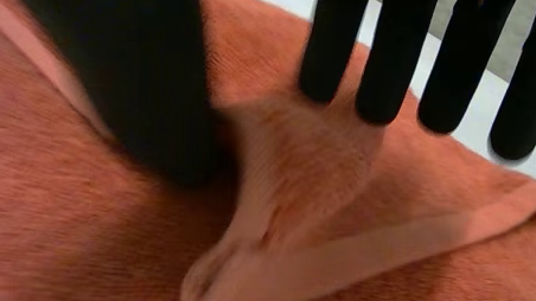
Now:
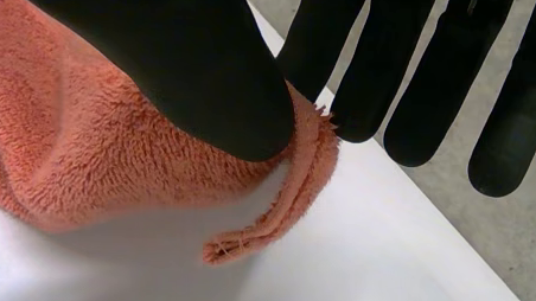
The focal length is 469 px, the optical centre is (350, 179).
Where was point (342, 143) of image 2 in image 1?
hidden
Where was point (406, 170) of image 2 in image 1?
hidden
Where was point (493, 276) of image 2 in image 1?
out of view
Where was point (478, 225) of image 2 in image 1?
out of view
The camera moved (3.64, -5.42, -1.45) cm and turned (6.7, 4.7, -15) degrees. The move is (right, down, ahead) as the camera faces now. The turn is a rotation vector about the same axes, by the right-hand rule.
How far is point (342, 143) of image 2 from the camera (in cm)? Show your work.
Same point in image 1: hidden, so can't triangulate
Depth: about 50.8 cm
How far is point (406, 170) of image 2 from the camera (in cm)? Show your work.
Same point in image 1: hidden, so can't triangulate
Depth: about 60.9 cm
